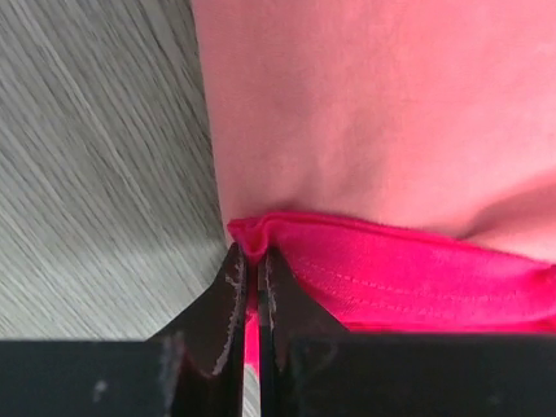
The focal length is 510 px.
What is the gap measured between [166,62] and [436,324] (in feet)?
0.39

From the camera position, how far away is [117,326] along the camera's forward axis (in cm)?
15.6

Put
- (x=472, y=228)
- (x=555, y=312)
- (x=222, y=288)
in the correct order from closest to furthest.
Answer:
(x=222, y=288) → (x=472, y=228) → (x=555, y=312)

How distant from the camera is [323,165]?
0.449 ft

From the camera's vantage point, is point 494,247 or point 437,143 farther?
point 494,247

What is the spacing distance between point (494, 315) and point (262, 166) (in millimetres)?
99

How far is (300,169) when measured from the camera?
0.14m

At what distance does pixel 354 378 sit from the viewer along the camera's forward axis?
3.3cm

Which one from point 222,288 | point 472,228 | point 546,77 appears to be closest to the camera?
point 222,288

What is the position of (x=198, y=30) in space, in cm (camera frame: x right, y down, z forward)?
(-1.9, -4.3, 12.1)

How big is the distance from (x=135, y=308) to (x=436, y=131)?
0.333 feet

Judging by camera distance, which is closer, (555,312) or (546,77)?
(546,77)

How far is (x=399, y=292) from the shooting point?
0.532 ft

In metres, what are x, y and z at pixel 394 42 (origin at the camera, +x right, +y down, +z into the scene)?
(0.027, -0.039, 0.119)

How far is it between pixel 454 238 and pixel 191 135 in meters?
0.09

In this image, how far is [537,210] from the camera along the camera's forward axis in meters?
0.16

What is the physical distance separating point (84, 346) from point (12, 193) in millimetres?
108

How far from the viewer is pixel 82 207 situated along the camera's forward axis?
0.14 m

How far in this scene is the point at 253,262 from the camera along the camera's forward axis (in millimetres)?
132

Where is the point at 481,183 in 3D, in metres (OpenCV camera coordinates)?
(0.058, -0.007, 0.146)

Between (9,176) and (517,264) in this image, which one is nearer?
(9,176)

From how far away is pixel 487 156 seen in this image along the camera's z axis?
0.458 ft
